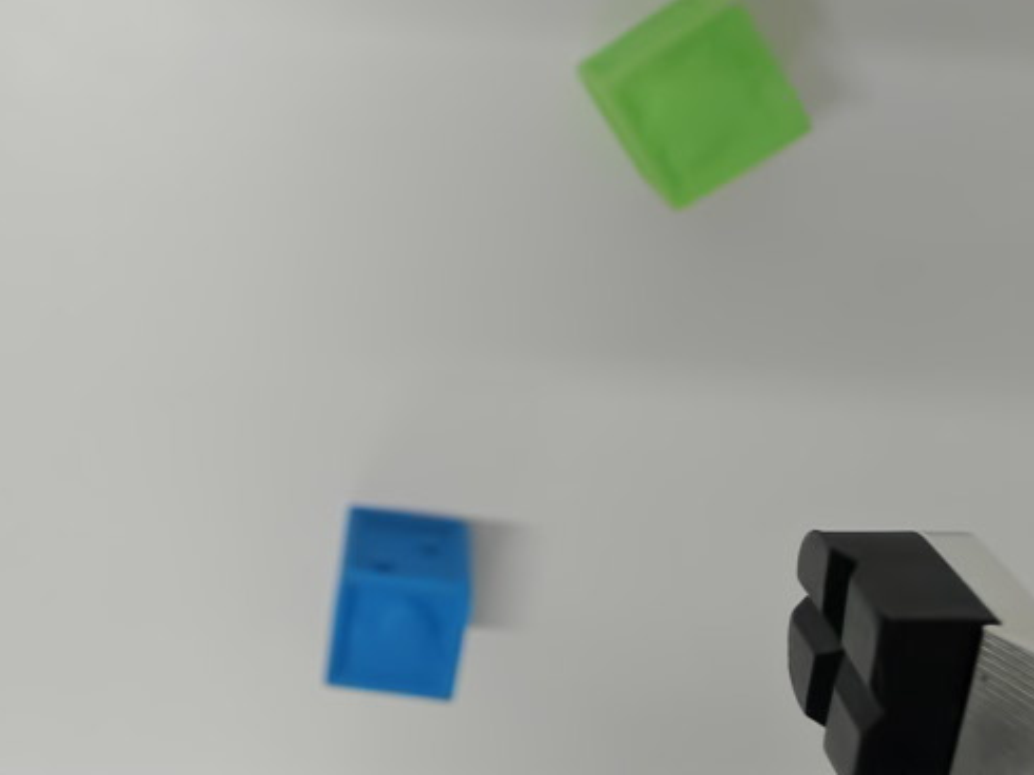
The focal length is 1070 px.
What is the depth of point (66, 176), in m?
0.436
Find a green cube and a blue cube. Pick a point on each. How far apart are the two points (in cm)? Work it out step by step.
Green cube: pixel (693, 98), depth ≈ 37.4 cm
Blue cube: pixel (404, 600), depth ≈ 43.6 cm
Gap across the image ≈ 21.9 cm
Depth gap = 43.6 − 37.4 = 6.2 cm
Straight-line distance = √(gap across the image² + depth gap²) = √(21.9² + 6.2²) = 22.8 cm
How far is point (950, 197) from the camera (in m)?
0.433
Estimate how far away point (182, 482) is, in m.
0.475
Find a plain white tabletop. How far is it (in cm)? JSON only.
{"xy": [125, 182], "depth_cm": 43.6}
